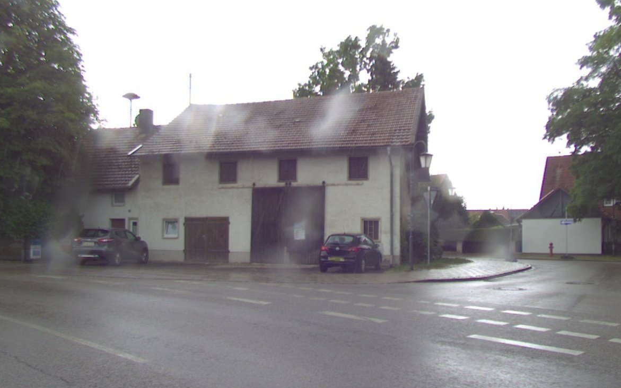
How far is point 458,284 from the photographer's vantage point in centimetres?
1535

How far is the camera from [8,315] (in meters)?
9.57

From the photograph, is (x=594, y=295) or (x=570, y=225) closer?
(x=594, y=295)

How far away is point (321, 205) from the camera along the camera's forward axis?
960 inches

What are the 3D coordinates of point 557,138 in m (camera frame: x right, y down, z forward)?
(16.36, -3.57, 34.98)

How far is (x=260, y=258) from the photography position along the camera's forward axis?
2499cm

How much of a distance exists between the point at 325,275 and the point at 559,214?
2864 centimetres

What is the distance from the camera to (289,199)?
979 inches

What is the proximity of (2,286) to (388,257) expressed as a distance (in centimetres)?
1474

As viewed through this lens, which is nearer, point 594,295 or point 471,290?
point 594,295

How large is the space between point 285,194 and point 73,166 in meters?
10.3

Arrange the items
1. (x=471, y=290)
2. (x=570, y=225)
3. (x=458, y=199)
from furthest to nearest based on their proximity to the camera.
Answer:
(x=458, y=199), (x=570, y=225), (x=471, y=290)

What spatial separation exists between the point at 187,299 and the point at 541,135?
102 feet

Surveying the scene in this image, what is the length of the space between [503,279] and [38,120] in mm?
19730

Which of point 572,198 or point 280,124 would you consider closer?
point 280,124

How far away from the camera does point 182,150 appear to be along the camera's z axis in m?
26.2

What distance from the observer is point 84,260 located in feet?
71.0

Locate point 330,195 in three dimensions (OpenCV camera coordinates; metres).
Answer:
(0.91, 0.09, 24.36)

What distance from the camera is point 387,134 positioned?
78.9 ft

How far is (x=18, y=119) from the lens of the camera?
25.2 metres

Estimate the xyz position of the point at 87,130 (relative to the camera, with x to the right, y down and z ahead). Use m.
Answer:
(-11.77, -3.26, 28.32)

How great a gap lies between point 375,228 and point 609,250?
78.3 feet

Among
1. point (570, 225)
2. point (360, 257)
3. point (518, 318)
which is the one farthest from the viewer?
point (570, 225)
